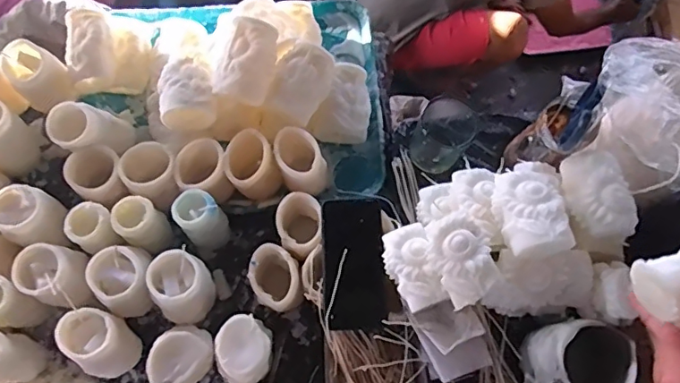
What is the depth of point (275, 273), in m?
0.64
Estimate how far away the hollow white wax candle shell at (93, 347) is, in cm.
62.0
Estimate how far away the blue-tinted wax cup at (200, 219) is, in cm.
67.9
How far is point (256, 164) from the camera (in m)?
0.67
